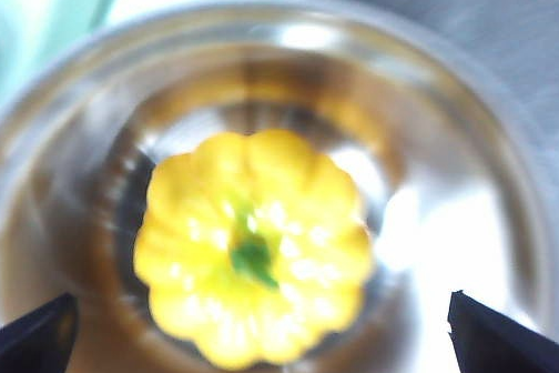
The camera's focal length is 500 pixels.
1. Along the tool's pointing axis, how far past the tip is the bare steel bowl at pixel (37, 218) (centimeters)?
About 2.5 cm, forward only.
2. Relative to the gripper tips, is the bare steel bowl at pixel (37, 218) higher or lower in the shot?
The bare steel bowl at pixel (37, 218) is higher in the shot.
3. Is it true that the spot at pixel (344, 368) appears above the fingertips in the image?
No.
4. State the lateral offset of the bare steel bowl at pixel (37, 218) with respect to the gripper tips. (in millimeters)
64 mm left, more or less.
